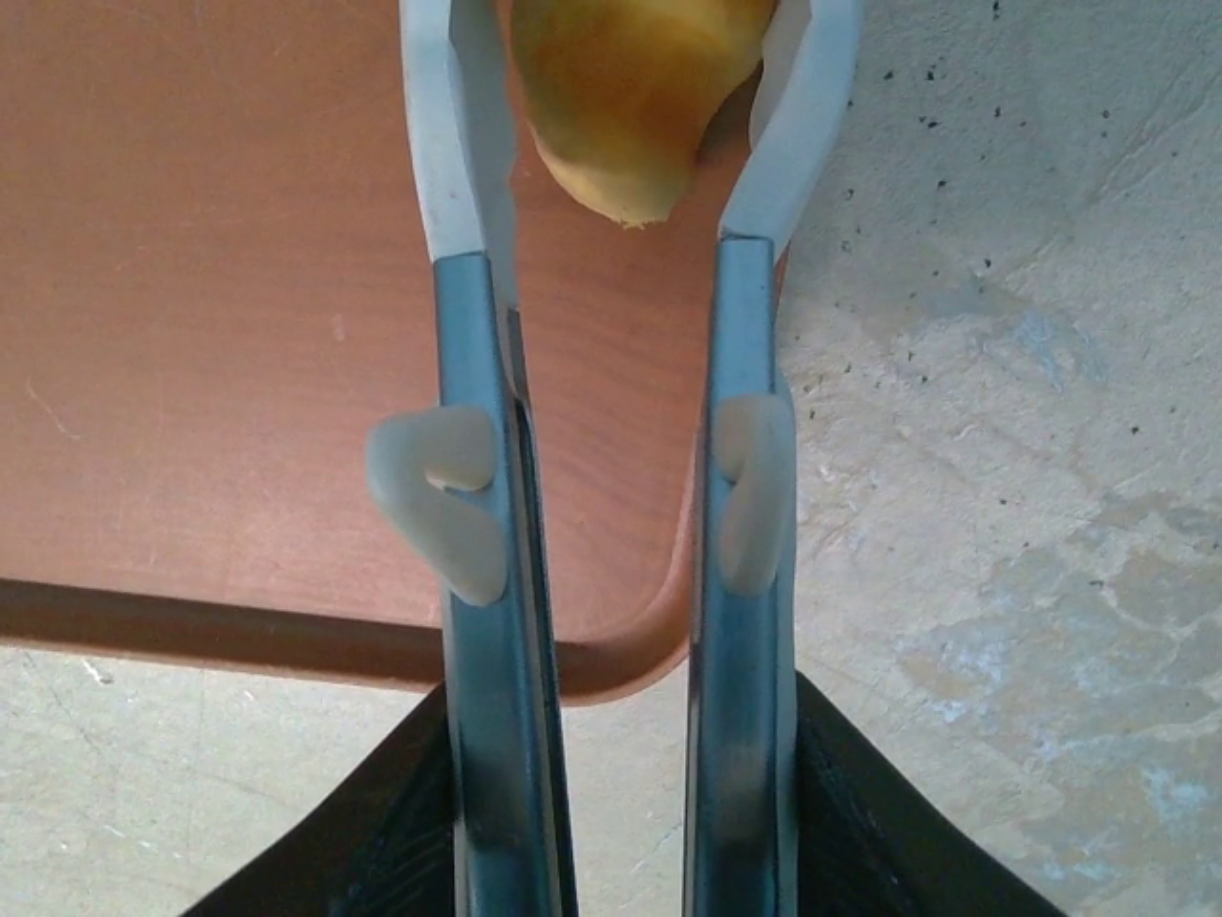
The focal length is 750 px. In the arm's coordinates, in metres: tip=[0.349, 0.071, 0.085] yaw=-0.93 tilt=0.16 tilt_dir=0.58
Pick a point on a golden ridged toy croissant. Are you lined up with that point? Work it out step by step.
Golden ridged toy croissant: at (621, 85)
Where the gripper would land: (620, 496)
Offset right in the image ≈ 0.002 m
Offset up in the image ≈ 0.080 m
Image right, in the arm's axes = (cos(yaw), sin(yaw)) = (cos(-0.93), sin(-0.93)) = (0.598, -0.802)
Image up, in the arm's axes = (-sin(yaw), cos(yaw)) = (0.802, 0.598)
Move = offset right × image right + offset up × image up = 0.002 × (0.598, -0.802) + 0.080 × (0.802, 0.598) = (0.065, 0.046) m
New position = tip + move = (0.349, 0.071) + (0.065, 0.046) = (0.414, 0.117) m
Distance to move = √(0.065² + 0.046²) = 0.080 m
Lined up (within 0.02 m)? 0.080 ≥ 0.02, so no
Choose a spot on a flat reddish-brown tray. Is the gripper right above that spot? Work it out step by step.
Flat reddish-brown tray: at (230, 285)
Where the gripper would land: (620, 496)
Offset right in the image ≈ -0.078 m
Offset up in the image ≈ 0.047 m
Image right, in the arm's axes = (cos(yaw), sin(yaw)) = (cos(-0.93), sin(-0.93)) = (0.598, -0.802)
Image up, in the arm's axes = (-sin(yaw), cos(yaw)) = (0.802, 0.598)
Move = offset right × image right + offset up × image up = -0.078 × (0.598, -0.802) + 0.047 × (0.802, 0.598) = (-0.009, 0.091) m
New position = tip + move = (0.349, 0.071) + (-0.009, 0.091) = (0.340, 0.162) m
Distance to move = √((-0.009)² + 0.091²) = 0.091 m
Lined up (within 0.02 m)? 0.091 ≥ 0.02, so no
